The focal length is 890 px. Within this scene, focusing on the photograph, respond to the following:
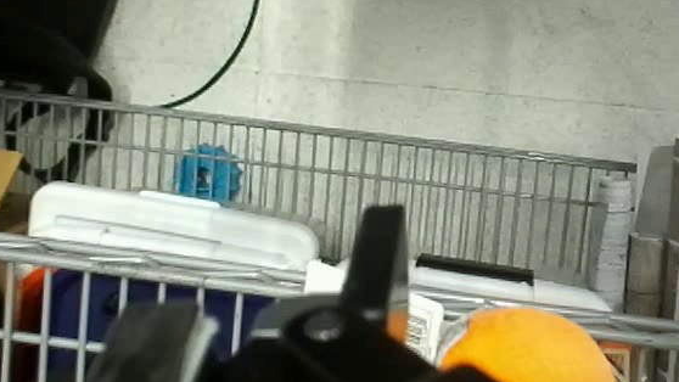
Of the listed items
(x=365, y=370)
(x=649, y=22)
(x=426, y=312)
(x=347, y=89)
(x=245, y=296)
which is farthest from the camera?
(x=347, y=89)

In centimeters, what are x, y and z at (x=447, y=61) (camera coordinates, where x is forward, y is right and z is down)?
(114.2, 13.9, -16.8)

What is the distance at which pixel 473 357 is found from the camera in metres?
0.377

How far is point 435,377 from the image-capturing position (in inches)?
3.81

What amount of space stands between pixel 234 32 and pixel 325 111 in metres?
0.161

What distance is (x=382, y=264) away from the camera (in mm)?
134

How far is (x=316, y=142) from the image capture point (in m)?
1.145

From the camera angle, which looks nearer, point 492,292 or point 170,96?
point 492,292

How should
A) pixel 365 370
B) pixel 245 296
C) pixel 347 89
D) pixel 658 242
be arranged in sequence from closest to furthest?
1. pixel 365 370
2. pixel 245 296
3. pixel 658 242
4. pixel 347 89

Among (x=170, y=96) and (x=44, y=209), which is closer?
(x=44, y=209)

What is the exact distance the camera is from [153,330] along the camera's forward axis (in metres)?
0.117

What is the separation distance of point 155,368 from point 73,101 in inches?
43.82

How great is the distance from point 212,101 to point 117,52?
0.472 feet

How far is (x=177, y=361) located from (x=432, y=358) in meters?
0.306

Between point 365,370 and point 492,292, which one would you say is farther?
point 492,292

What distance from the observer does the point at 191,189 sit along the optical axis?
119.5 cm

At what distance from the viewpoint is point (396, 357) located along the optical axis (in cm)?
10.9

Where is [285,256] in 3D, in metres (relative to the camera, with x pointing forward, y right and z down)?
(0.914, -0.051, 0.064)

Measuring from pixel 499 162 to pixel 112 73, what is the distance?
540mm

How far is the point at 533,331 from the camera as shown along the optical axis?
37.9cm

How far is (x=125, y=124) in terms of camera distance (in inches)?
48.45

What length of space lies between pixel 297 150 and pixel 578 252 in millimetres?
377

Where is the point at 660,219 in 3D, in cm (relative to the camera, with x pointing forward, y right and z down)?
(91.6, 34.1, 3.2)
